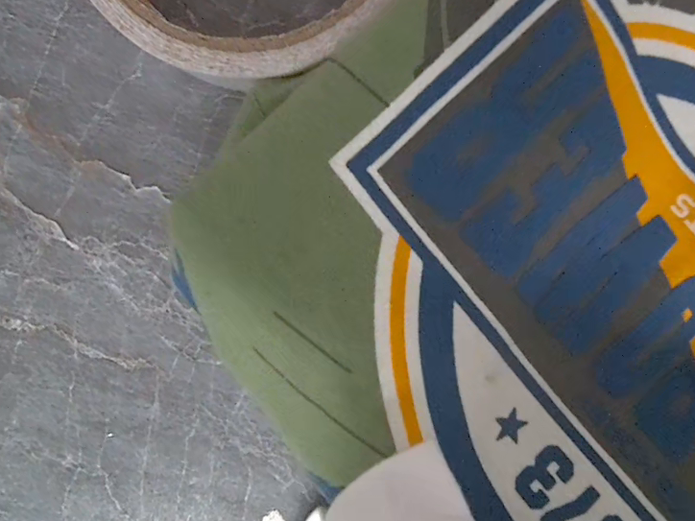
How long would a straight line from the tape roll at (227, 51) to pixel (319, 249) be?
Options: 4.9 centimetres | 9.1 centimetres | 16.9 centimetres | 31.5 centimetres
4.9 centimetres
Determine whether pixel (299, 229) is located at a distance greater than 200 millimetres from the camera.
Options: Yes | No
No
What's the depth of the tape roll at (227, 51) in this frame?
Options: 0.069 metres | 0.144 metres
0.144 metres
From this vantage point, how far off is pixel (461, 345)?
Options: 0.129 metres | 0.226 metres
0.129 metres
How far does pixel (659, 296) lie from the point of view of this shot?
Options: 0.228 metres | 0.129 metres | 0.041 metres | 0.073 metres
0.129 metres
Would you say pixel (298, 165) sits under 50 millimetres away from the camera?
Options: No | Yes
No
